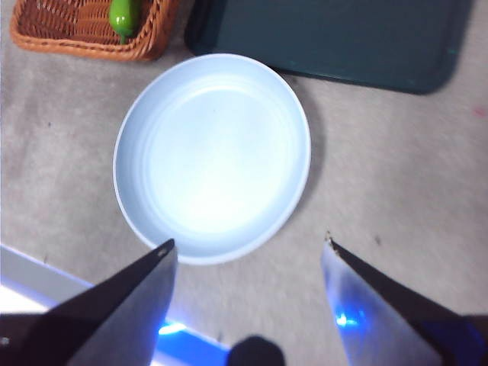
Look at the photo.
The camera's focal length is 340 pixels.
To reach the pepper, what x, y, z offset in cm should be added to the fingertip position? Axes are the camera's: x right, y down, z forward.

[-13.2, -20.6, 23.1]

